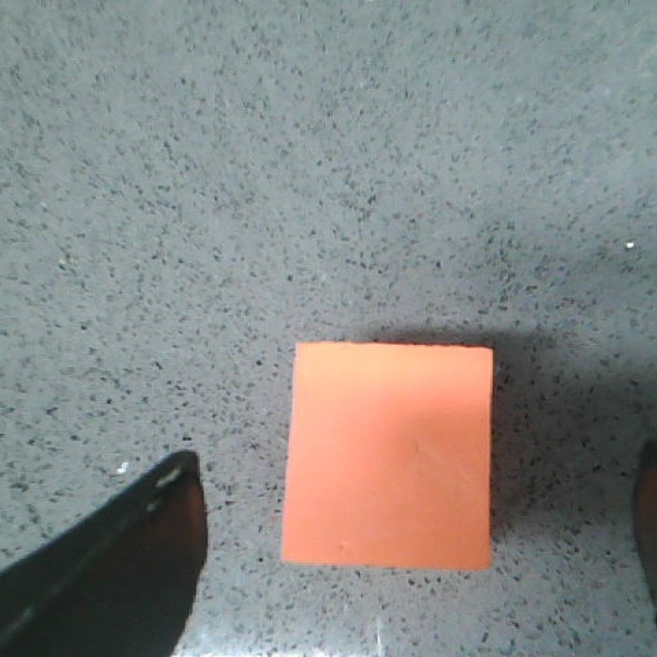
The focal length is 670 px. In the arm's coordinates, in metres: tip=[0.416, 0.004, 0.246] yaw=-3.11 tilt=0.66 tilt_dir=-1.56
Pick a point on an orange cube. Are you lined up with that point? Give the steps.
Orange cube: pixel (388, 468)
Going straight down, the gripper lands at: (432, 507)
Gap right in the picture ≈ -0.013 m
Gap up in the picture ≈ 0.011 m
Picture right, in the arm's axes = (cos(yaw), sin(yaw)) = (cos(-3.11), sin(-3.11)) = (-1.000, -0.032)
Picture up, in the arm's axes = (-sin(yaw), cos(yaw)) = (0.032, -1.000)
Move = gap right · picture right + gap up · picture up = -0.013 · (-1.000, -0.032) + 0.011 · (0.032, -1.000) = (0.013, -0.011) m
Target = tip + move = (0.416, 0.004) + (0.013, -0.011) = (0.429, -0.007) m
Distance to move = √(0.013² + (-0.011)²) = 0.017 m
Lined up (within 0.02 m)? 0.017 < 0.02, so yes
